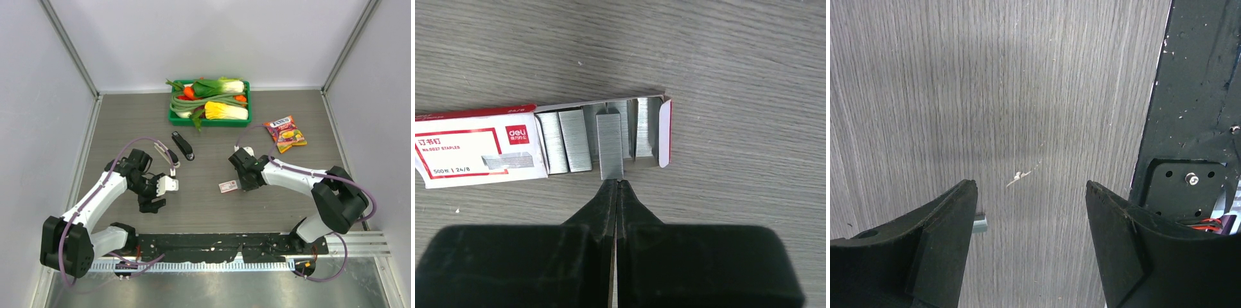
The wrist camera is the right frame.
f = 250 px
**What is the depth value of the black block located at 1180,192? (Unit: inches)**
9.0 inches

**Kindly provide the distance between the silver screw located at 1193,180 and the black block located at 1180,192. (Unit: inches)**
0.6 inches

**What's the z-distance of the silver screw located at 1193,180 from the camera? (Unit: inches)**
8.8 inches

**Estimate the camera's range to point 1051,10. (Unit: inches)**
6.6 inches

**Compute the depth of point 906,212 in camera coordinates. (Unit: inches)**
8.1 inches

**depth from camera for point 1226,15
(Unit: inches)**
7.1 inches

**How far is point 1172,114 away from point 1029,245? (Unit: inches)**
6.6 inches

